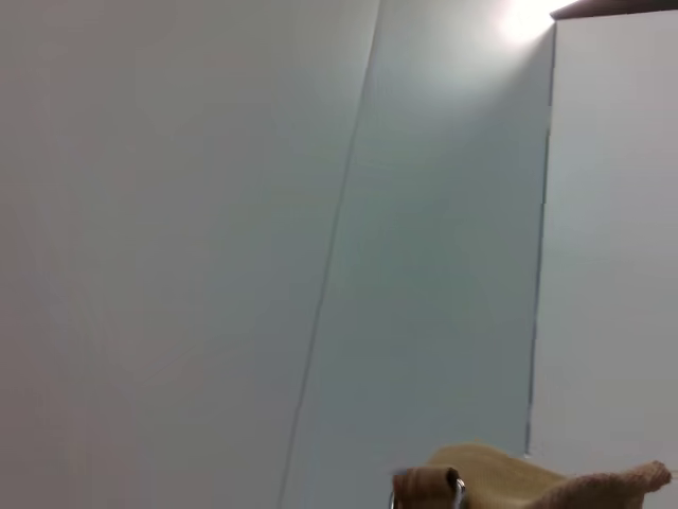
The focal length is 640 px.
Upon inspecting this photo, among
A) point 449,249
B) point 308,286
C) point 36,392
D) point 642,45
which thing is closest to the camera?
point 36,392

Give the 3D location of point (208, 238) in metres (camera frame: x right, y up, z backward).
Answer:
(-0.104, 0.016, -0.541)

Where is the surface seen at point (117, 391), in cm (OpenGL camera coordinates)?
(-15.7, -9.8, -47.5)

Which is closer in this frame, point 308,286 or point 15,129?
point 15,129

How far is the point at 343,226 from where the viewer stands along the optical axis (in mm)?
654

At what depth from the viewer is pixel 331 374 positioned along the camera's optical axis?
617 millimetres

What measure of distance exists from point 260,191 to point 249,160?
0.029m

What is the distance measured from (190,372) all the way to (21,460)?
0.135m

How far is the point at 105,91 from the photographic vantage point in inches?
19.22

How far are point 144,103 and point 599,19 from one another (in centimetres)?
78.1

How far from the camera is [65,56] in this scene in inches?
18.44

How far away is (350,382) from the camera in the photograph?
2.068 ft

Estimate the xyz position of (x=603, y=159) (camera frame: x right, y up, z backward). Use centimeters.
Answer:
(39.5, 14.3, -94.9)

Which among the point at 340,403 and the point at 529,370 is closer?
the point at 340,403

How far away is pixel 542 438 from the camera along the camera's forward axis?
87.5cm

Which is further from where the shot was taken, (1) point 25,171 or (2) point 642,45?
(2) point 642,45

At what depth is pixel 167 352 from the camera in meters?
0.506

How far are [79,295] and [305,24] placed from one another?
1.128 feet

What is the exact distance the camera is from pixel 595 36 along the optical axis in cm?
99.7

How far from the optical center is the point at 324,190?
641mm

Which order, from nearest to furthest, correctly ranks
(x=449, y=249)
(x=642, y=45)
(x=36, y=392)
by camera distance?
(x=36, y=392), (x=449, y=249), (x=642, y=45)

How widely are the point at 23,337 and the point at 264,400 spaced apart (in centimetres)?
20.7

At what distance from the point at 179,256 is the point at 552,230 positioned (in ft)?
2.030
